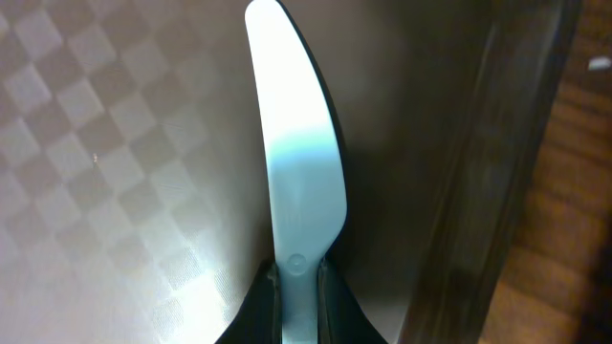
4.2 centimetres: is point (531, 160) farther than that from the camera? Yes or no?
Yes.

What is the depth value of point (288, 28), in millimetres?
91 millimetres.

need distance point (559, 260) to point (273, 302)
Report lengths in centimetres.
9.4 centimetres.

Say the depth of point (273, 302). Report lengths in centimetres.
7.0 centimetres.

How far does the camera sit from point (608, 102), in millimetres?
96 millimetres.

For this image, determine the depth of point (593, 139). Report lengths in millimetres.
97 millimetres.

